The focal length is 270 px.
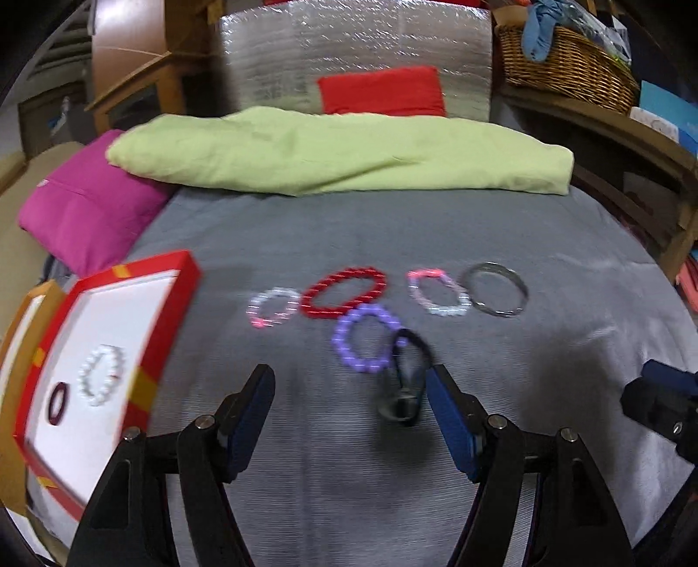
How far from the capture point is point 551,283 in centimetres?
21.4

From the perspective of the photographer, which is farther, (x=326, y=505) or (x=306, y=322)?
(x=306, y=322)

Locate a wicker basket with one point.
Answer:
(562, 65)

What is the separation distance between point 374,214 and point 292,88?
0.787 meters

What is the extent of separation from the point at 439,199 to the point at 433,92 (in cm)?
64.1

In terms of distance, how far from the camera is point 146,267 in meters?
0.235

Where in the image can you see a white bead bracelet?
[100, 369]

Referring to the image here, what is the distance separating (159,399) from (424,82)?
1012mm

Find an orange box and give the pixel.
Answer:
(26, 305)

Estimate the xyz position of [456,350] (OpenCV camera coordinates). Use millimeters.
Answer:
(76, 36, 176)

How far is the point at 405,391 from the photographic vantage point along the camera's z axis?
15.6cm

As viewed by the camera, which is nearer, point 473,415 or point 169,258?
point 473,415

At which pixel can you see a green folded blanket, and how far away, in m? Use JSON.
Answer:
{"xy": [340, 152], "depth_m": 0.364}

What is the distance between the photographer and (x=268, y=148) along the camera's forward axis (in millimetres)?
345

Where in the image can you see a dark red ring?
(57, 402)

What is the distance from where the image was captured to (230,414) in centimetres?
7.8

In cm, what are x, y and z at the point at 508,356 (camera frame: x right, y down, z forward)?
(11.6, 4.1, 16.6)

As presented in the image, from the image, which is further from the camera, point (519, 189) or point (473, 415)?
point (519, 189)

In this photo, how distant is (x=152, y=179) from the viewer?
361 millimetres

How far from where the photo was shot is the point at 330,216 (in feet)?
1.071

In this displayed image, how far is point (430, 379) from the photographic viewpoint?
11.1 centimetres

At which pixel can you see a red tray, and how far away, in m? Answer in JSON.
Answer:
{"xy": [144, 384], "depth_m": 0.144}

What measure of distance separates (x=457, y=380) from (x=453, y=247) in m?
0.154
